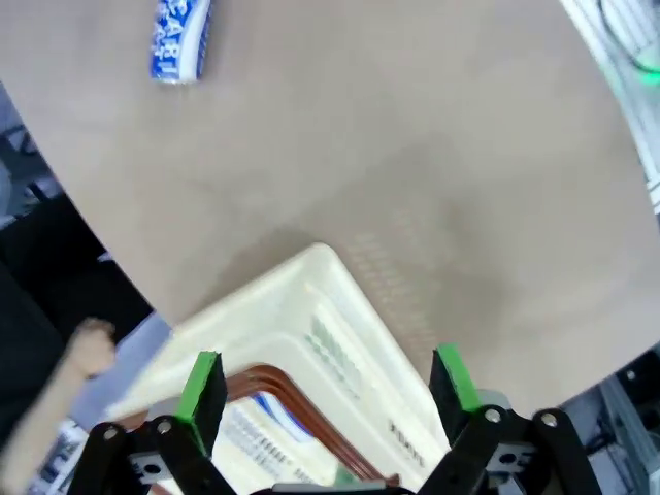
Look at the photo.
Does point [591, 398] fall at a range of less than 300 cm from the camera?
yes

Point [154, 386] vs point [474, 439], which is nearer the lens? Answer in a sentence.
Point [474, 439] is nearer.

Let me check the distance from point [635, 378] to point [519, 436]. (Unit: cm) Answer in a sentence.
It's about 158 cm.

